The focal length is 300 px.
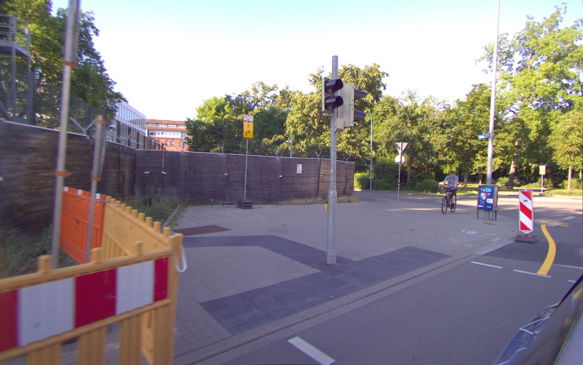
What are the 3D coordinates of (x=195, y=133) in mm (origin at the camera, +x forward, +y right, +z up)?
(69599, -21203, 10031)

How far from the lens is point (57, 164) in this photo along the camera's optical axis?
575 centimetres

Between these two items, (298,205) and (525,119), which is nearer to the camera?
(298,205)

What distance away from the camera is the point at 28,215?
5.06 metres

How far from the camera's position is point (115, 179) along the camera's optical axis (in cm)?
866

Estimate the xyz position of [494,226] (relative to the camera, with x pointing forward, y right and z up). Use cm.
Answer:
(954, 654, -144)

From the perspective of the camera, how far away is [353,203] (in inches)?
592

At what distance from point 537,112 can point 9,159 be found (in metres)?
44.3

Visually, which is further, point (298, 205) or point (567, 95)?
point (567, 95)

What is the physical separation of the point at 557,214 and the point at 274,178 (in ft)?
41.1

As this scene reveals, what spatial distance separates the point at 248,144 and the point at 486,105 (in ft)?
87.8

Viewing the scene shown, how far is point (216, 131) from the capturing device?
138 ft

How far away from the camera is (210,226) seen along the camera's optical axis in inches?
315

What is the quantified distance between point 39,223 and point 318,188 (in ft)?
38.1

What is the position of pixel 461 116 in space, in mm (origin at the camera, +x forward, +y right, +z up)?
(34518, 19966, 6944)

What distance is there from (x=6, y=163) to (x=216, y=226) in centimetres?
432

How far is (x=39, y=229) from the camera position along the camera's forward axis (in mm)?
5306

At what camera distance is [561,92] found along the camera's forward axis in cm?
3300

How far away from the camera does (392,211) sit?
1218cm

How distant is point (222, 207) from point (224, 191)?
4.16 ft

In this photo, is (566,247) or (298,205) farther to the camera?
(298,205)

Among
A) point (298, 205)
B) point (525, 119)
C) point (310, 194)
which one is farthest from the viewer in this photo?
point (525, 119)

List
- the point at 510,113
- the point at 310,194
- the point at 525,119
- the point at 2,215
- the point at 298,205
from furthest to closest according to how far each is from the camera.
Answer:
the point at 510,113
the point at 525,119
the point at 310,194
the point at 298,205
the point at 2,215
